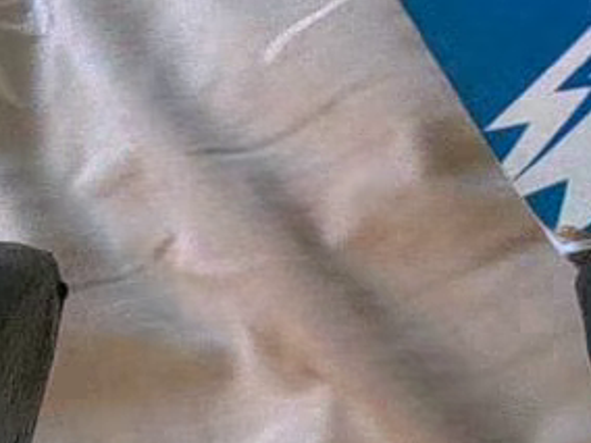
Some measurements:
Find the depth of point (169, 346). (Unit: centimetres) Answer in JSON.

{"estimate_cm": 18.1}

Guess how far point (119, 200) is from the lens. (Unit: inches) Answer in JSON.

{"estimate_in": 8.1}

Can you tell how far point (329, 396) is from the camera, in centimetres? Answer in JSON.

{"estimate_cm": 15.2}

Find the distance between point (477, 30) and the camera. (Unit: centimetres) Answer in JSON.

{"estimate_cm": 14.4}

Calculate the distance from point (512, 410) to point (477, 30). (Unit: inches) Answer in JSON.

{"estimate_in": 2.5}

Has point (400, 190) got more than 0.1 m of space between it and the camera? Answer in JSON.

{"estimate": true}

